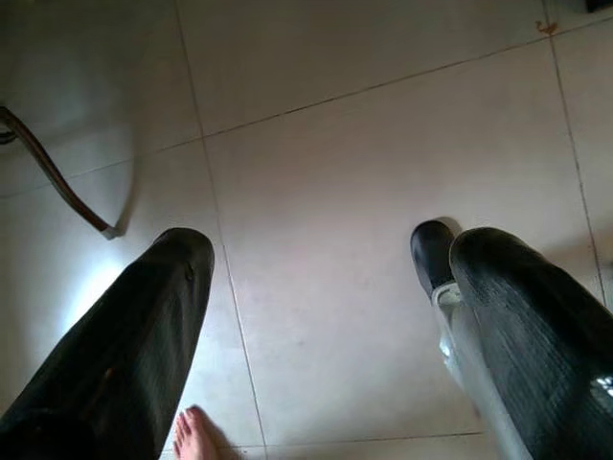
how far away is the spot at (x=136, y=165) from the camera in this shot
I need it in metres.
0.732 m

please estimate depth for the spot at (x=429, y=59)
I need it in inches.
23.4 in

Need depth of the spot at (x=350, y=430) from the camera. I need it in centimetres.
66.3 cm

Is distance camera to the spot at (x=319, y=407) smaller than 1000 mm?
yes

